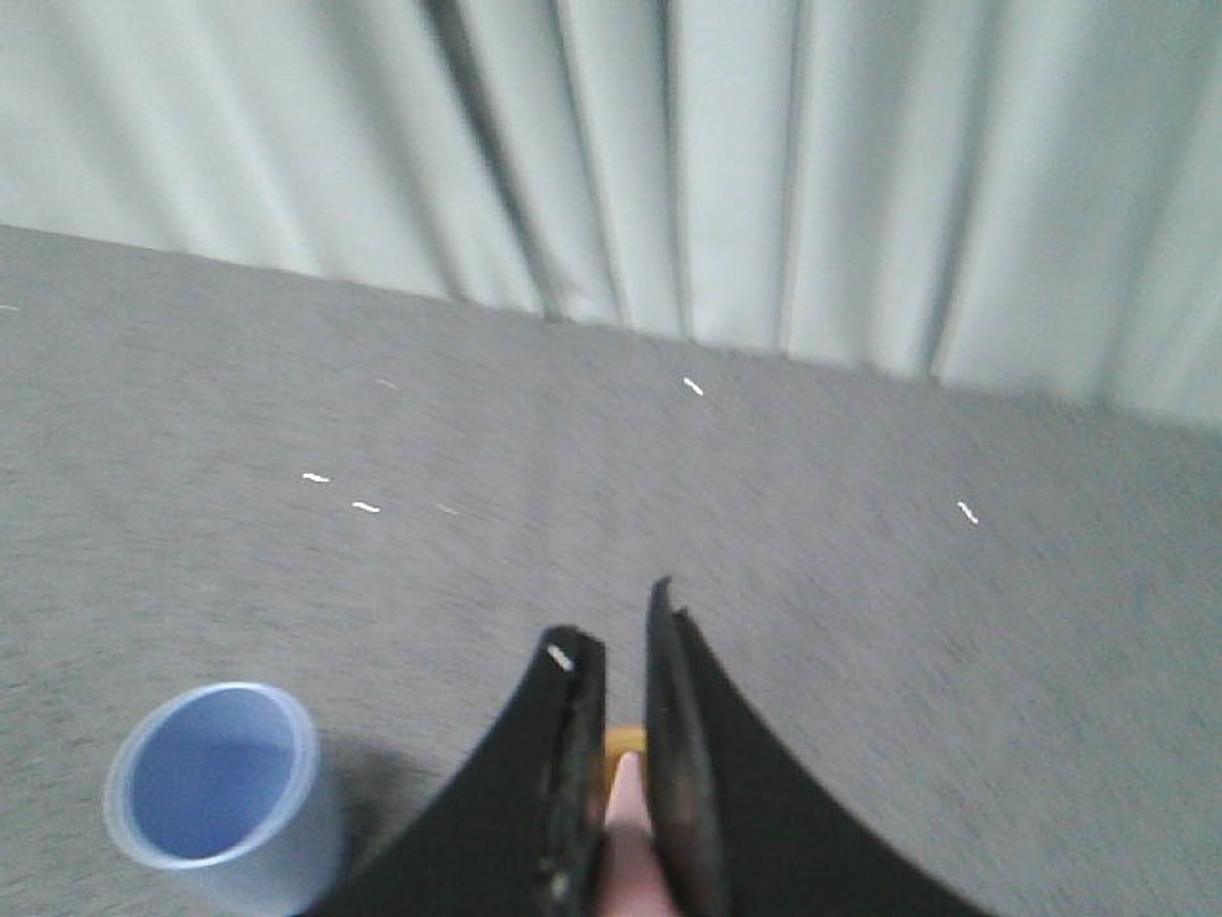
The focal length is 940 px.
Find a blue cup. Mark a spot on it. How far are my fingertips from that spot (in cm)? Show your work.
Where the fingertips would meet: at (628, 694), depth ≈ 11.7 cm
Blue cup: at (222, 803), depth ≈ 43.2 cm
Ahead = object depth - fingertip depth = 43.2 - 11.7 = 31.5 cm
Right of the fingertips ≈ -17.7 cm
Down from the fingertips ≈ 13.5 cm
Straight-line distance = √(ahead² + right² + down²) = √(31.5² + (-17.7)² + 13.5²) = 38.6 cm
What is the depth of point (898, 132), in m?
0.552
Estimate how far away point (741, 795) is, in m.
0.076
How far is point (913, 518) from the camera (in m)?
0.591
